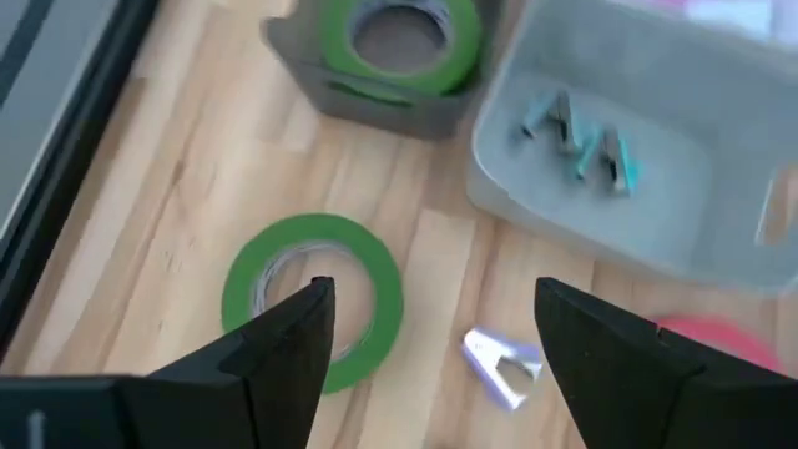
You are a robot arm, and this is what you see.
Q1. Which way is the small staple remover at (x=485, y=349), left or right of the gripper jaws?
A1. Right.

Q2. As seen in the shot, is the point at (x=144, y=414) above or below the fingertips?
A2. Below.

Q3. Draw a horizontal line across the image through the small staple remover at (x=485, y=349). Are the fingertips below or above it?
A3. Above.

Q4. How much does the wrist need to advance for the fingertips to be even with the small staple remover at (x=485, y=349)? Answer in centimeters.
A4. Roughly 12.8 cm.

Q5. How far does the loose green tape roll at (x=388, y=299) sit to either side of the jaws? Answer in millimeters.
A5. Left: 20 mm.

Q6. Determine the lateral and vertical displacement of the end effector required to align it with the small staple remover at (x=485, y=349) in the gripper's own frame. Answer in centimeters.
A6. Right: 4.5 cm, down: 11.2 cm.

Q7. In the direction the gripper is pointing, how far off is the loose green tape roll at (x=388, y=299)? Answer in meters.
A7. Roughly 0.132 m.

